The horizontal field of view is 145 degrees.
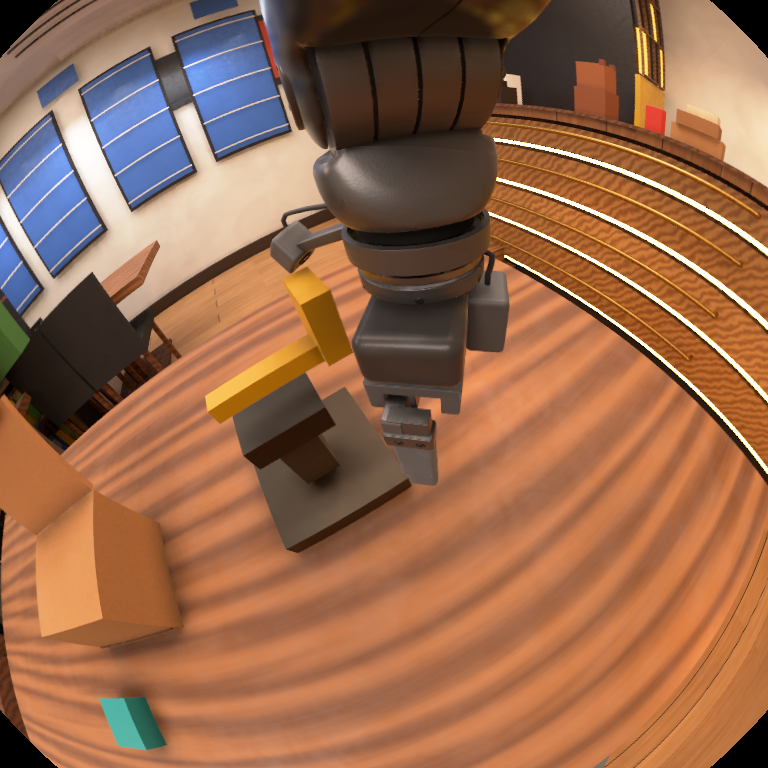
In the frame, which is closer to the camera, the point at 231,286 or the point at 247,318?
the point at 247,318

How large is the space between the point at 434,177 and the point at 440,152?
0.037 feet

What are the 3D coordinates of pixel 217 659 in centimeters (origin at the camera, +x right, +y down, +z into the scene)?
(-16.8, 27.7, 18.2)

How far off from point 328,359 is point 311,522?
154mm

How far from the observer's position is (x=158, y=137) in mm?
1441

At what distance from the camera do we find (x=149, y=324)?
1.397 metres

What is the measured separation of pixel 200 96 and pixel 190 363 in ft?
9.306

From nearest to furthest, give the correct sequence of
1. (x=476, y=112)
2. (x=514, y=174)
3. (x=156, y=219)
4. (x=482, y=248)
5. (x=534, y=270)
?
(x=476, y=112), (x=482, y=248), (x=514, y=174), (x=534, y=270), (x=156, y=219)

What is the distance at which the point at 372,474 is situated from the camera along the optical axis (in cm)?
26.7

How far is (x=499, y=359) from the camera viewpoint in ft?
1.158

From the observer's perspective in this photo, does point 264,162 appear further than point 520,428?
Yes

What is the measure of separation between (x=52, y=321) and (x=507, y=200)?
2484mm

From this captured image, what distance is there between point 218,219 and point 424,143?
3.131 meters

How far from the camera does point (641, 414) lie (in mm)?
264

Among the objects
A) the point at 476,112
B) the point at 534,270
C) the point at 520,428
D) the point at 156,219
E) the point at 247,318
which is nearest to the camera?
the point at 476,112

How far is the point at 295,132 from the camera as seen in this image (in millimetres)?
2111

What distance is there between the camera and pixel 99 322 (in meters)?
1.010

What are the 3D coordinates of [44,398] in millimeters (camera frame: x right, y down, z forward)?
(-1952, 83, 948)

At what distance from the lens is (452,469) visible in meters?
0.281

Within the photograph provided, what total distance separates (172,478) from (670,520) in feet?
1.944

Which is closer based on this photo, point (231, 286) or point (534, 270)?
point (534, 270)

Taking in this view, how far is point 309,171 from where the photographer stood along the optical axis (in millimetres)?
2465

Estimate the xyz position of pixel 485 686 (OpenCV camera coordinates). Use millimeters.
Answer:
(82, 246, 148)
